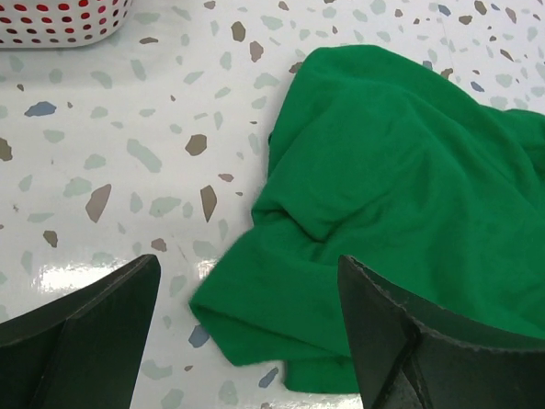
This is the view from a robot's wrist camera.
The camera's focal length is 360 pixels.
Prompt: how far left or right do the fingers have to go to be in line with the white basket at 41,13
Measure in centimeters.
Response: Looks like 12.6 cm to the left.

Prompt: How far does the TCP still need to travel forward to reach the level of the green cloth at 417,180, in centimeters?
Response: 12.4 cm along the approach axis.

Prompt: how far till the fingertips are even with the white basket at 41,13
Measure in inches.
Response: Roughly 5.8 in ahead of the tips.

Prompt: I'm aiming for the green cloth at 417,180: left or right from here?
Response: Should be right.

